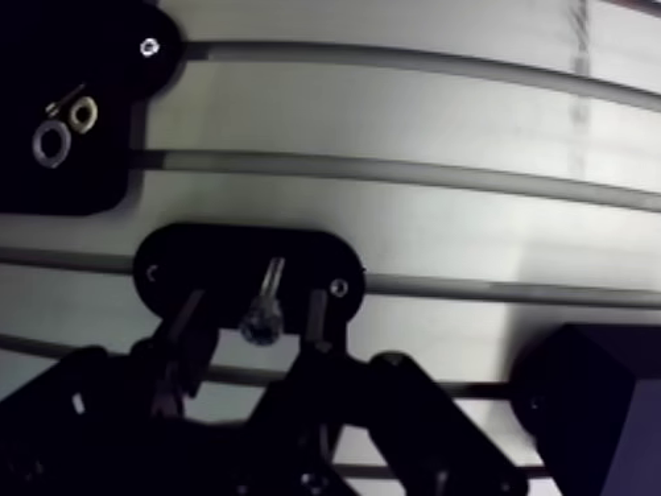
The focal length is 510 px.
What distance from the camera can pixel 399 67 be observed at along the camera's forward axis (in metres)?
0.214

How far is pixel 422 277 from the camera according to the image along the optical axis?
230mm

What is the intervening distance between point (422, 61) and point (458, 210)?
6.9cm

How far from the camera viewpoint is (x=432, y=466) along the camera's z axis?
0.092m

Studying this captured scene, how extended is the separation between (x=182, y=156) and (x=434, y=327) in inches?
5.55

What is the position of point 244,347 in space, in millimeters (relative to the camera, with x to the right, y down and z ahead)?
(-40, 47, 233)

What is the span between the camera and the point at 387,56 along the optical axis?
0.213m

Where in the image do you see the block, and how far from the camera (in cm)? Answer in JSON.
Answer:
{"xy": [632, 397], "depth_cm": 15.6}

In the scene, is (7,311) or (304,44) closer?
(304,44)

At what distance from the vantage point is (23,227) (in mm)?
228

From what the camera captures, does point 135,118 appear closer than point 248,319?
No

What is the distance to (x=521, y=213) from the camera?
217 mm

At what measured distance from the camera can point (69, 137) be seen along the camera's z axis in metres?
0.211

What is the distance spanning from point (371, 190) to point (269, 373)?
0.328 ft

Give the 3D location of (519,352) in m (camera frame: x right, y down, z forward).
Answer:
(0.091, 0.050, 0.229)

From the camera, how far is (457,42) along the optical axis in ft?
0.672

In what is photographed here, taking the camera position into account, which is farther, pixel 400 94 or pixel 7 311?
pixel 7 311

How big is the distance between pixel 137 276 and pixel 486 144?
166 millimetres
